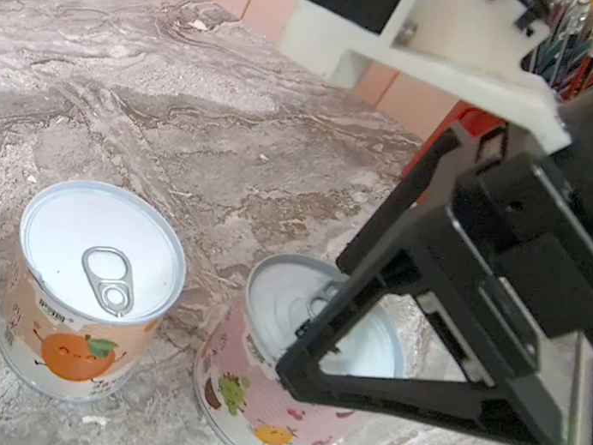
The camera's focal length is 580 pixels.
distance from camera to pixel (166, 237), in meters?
Estimated at 0.264 m.
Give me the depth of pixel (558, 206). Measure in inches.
7.3 in from the camera.
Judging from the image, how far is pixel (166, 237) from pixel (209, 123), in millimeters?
~223 mm
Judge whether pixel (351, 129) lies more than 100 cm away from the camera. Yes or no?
No.
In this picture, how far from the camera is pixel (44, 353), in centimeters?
Depth: 22.8 cm.
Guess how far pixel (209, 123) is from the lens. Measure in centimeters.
Close to 47.2 cm.
